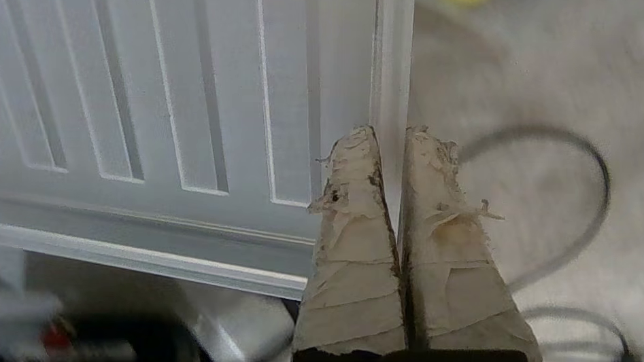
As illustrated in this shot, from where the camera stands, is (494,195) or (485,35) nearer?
(485,35)

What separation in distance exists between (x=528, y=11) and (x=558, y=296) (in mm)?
430

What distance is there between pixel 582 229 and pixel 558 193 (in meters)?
0.073

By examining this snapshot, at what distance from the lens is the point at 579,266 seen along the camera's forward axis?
0.613 meters

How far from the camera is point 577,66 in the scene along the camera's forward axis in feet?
1.575

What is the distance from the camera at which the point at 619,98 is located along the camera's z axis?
1.608ft

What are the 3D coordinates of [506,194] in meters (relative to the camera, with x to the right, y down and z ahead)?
(0.246, 0.018, 0.572)

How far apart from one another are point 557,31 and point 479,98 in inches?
4.34

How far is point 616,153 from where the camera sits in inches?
20.59

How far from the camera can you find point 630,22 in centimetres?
44.9

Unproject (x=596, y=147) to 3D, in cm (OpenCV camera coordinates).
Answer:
(34.4, -4.2, 52.3)

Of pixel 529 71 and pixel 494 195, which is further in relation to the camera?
pixel 494 195

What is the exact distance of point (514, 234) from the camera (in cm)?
60.0

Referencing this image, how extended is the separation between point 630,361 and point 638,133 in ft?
1.404

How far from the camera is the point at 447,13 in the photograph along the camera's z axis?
471 mm

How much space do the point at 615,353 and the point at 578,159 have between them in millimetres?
382

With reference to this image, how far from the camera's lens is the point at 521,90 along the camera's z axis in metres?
0.501

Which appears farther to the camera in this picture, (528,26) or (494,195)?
(494,195)

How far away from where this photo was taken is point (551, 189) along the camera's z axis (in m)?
0.559

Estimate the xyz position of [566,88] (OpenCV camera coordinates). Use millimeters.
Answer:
(288, -109, 493)

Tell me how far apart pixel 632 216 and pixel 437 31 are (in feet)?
1.217
